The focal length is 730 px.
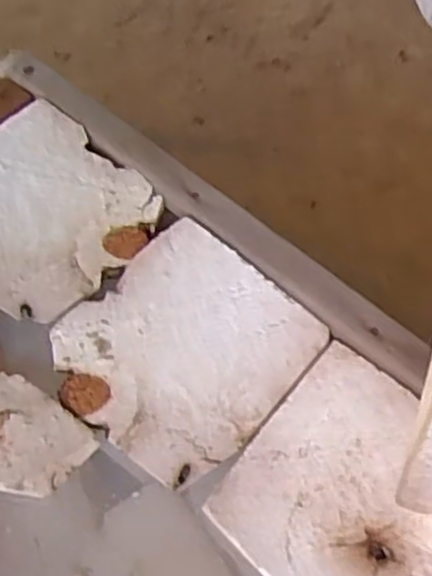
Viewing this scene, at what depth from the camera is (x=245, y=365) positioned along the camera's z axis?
0.355 meters

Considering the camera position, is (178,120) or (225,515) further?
(178,120)

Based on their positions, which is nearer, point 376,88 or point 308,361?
point 308,361

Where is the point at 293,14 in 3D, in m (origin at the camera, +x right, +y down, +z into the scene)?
(0.126, -0.447, 1.212)

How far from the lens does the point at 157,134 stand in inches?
41.33

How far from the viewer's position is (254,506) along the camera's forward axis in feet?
1.071

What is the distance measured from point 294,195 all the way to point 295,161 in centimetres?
7.0

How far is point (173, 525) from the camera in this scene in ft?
1.199

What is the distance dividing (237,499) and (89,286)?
0.131 meters

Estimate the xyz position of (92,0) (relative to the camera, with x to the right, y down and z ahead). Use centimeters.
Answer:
(-20.5, -47.5, 122.7)

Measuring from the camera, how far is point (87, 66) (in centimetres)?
118.0

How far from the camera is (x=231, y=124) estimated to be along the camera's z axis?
1.090 metres

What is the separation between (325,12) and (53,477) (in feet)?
3.470

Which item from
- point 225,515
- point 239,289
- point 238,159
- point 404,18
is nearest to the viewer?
point 225,515

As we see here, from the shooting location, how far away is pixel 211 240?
14.91 inches

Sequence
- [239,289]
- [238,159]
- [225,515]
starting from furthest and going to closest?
[238,159] > [239,289] > [225,515]

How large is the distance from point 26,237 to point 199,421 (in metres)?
0.133

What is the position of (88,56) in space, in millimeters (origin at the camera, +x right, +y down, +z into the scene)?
(-204, -369, 1182)

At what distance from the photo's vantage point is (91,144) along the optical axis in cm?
40.8

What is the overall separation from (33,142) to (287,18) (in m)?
0.899

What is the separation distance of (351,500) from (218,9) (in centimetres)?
104.0

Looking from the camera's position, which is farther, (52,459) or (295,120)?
(295,120)

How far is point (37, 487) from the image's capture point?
0.336 meters
